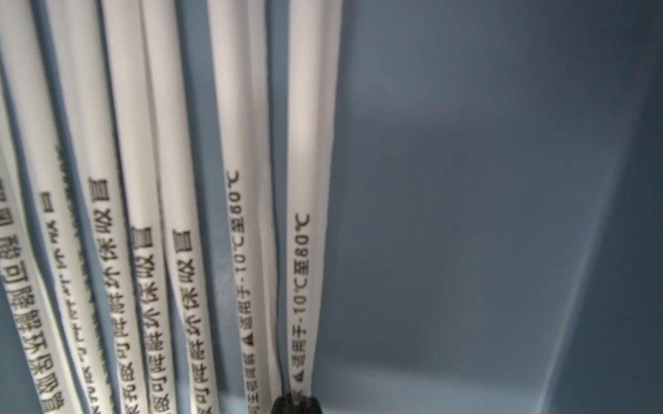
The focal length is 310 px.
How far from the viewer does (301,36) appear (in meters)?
0.067

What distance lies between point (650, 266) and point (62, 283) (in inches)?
5.77

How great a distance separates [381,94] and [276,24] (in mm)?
27

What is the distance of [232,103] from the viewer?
7.0cm

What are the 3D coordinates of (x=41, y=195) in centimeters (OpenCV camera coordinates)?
(-7.4, -0.3, 7.4)

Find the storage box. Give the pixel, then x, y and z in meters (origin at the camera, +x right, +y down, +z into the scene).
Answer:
(501, 195), at (0.041, -0.002, 0.080)

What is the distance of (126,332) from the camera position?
0.085m

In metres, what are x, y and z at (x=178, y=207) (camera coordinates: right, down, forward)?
(-0.039, 0.000, 0.076)

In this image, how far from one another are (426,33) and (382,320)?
0.066 metres

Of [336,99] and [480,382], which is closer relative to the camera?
[336,99]

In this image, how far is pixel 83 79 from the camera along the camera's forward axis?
0.222ft

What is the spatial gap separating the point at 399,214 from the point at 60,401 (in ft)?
0.384

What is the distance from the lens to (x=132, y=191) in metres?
0.075

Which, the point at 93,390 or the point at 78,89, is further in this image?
the point at 93,390

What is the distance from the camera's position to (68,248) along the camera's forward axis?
0.078 meters

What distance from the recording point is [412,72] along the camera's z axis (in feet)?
0.237

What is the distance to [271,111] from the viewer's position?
7.3cm
